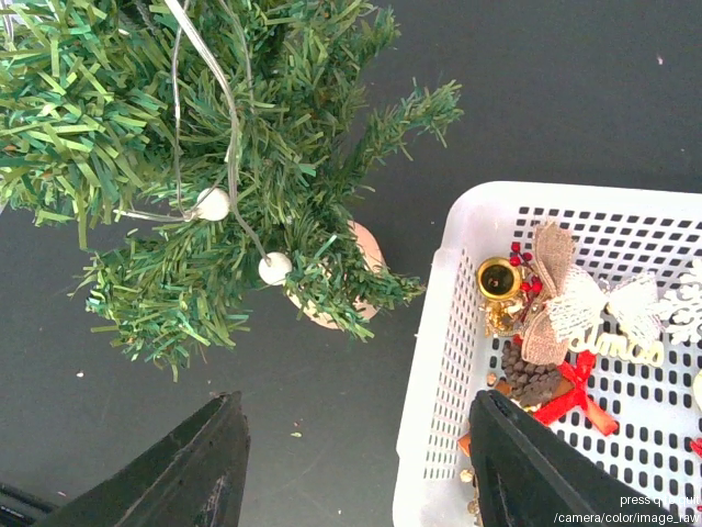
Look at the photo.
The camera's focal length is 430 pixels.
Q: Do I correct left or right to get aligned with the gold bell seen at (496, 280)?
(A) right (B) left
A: A
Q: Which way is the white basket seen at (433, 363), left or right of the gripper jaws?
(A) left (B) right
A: B
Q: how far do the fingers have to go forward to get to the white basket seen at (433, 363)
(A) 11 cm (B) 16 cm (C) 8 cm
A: B
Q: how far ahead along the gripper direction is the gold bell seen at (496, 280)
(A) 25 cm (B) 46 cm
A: A
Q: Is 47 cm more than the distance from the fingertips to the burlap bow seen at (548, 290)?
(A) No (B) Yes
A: B
